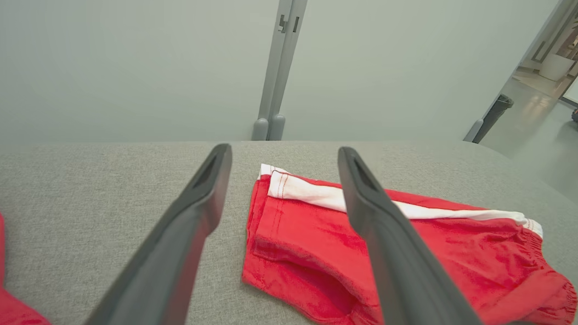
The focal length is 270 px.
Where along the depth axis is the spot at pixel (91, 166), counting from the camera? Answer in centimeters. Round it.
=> 27cm
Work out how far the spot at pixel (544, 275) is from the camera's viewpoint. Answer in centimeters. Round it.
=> 24cm
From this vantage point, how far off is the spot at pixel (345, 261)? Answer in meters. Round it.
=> 0.23m
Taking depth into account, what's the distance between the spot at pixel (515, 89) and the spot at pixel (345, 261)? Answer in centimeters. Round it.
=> 417cm
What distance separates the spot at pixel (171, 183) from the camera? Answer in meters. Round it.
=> 0.27m
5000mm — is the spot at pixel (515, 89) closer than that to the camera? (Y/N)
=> Y
